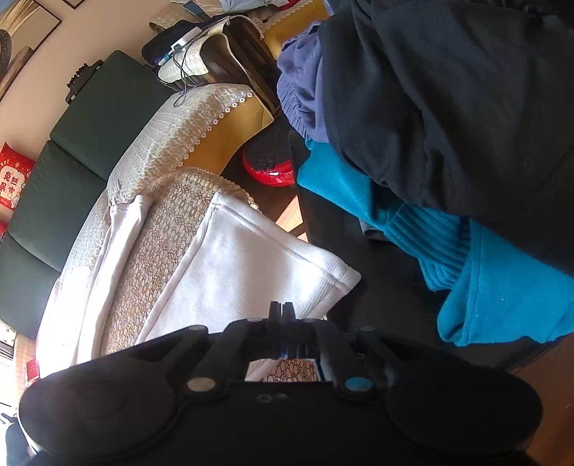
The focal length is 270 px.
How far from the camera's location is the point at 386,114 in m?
0.108

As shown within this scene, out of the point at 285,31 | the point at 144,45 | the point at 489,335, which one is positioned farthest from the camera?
the point at 144,45

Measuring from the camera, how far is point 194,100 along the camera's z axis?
32.41 inches

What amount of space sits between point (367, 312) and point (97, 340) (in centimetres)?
49.7

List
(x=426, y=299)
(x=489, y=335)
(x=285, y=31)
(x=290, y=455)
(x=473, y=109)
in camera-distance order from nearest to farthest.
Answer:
(x=290, y=455)
(x=473, y=109)
(x=489, y=335)
(x=426, y=299)
(x=285, y=31)

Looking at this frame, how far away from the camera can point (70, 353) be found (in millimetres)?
495

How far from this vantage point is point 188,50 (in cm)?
74.6

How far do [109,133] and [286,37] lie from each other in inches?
38.78

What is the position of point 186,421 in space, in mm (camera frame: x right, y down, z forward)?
(-19, 34, 41)

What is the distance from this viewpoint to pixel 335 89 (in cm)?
11.9

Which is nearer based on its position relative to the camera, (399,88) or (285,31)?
(399,88)

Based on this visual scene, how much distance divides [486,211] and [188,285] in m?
0.298

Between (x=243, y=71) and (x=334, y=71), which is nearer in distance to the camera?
(x=334, y=71)

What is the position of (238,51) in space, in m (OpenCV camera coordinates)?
(-0.163, -0.720, 0.787)

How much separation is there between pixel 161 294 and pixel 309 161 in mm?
249

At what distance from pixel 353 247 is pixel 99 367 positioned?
0.759 feet

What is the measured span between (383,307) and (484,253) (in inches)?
4.43

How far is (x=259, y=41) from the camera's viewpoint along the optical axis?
809 mm

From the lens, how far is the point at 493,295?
111 millimetres

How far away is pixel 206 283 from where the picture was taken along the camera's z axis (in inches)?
11.36

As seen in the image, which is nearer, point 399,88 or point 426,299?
point 399,88

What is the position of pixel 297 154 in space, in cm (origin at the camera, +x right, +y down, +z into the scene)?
(2.0, -12.6, 35.4)

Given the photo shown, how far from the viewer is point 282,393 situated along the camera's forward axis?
0.170 ft
